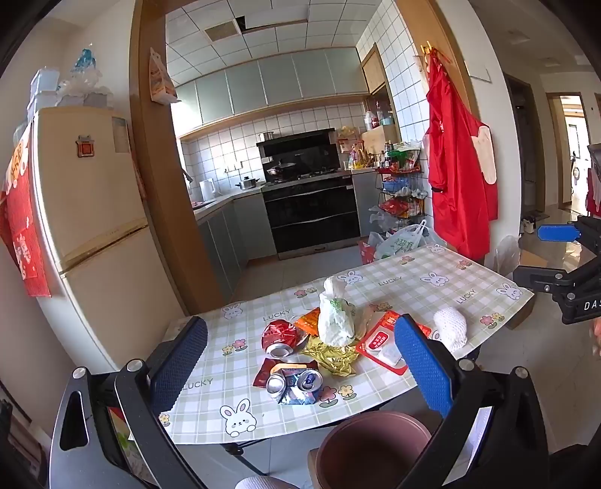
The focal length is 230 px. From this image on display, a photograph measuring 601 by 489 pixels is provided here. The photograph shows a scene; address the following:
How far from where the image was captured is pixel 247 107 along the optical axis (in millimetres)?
2115

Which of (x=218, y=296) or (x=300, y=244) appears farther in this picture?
(x=300, y=244)

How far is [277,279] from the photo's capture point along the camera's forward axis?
2070 millimetres

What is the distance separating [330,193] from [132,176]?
1.843 m

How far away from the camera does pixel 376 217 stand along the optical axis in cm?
184.9

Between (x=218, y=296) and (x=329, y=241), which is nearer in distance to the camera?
(x=218, y=296)

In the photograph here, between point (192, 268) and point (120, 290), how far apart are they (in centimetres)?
46.1

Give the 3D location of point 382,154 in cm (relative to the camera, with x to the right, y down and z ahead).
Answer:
(72.1, -82.2, 179.2)

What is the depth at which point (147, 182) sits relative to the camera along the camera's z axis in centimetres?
79.5

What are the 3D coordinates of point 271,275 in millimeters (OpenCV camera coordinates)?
(-256, 243, 2164)

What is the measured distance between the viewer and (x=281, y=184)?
2190 millimetres

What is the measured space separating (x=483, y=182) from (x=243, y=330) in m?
1.196

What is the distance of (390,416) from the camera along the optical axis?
411 mm

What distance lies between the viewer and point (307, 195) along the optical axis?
2250 millimetres

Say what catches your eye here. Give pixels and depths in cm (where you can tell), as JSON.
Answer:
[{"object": "crumpled gold foil wrapper", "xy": [332, 359], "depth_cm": 48.4}, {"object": "crushed red drink can", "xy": [278, 334], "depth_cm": 56.9}, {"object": "doorway", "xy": [571, 150]}, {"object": "flattened blue-and-silver can", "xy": [295, 383], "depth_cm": 42.9}, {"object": "knotted white-and-green plastic bag", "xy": [334, 318], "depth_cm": 44.6}, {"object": "checked bunny-print tablecloth", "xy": [413, 286], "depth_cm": 70.1}]

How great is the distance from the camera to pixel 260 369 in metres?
0.518

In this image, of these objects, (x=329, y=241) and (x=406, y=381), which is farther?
(x=329, y=241)

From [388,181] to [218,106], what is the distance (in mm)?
1957
